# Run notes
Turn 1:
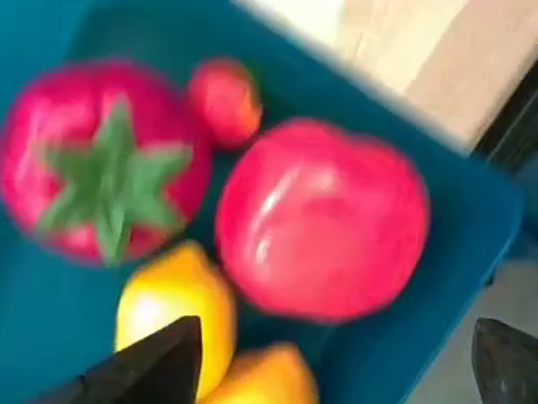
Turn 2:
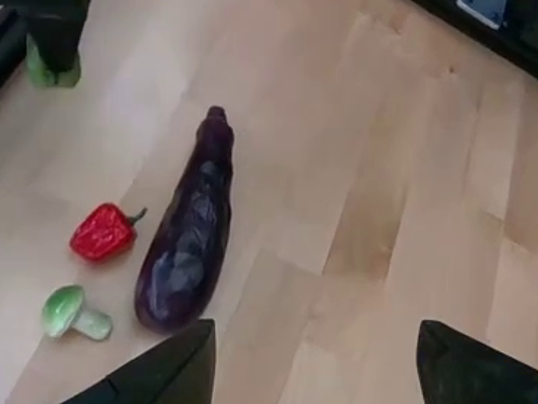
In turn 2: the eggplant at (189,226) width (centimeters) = 4.1
